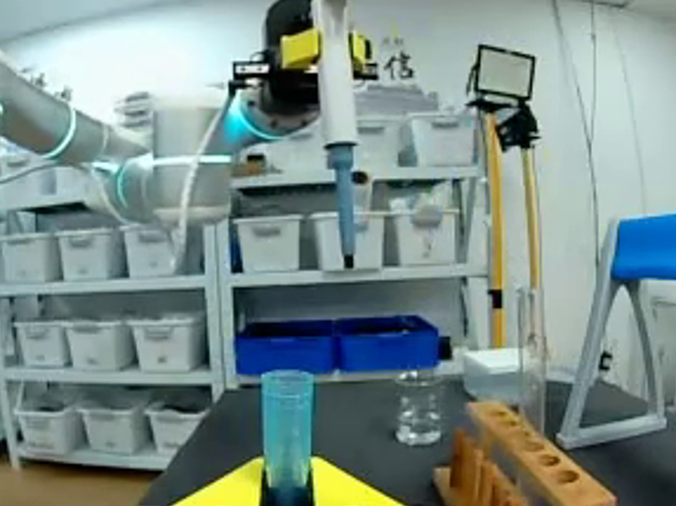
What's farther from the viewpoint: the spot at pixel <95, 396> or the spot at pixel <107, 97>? The spot at pixel <107, 97>.
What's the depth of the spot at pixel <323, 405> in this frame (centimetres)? Approximately 79 centimeters.
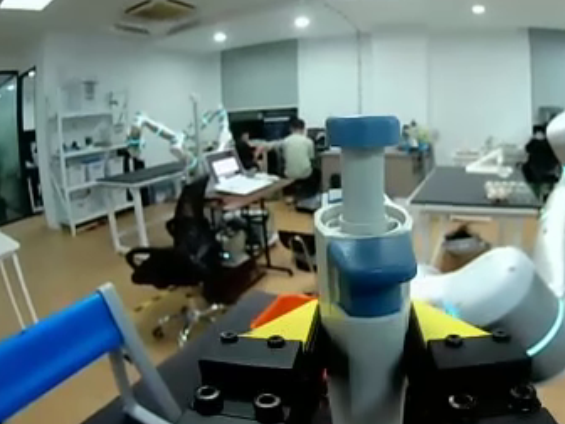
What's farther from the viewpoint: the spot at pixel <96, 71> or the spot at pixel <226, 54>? The spot at pixel <226, 54>.
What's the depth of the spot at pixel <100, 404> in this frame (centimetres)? Approximately 142 centimeters.
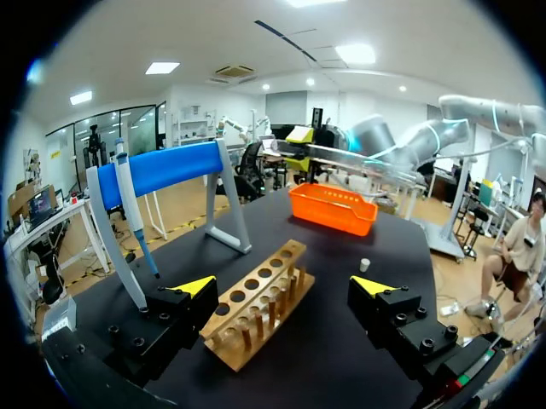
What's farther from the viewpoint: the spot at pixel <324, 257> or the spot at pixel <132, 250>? The spot at pixel <132, 250>.
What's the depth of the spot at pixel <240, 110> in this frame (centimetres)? Approximately 499 centimeters.
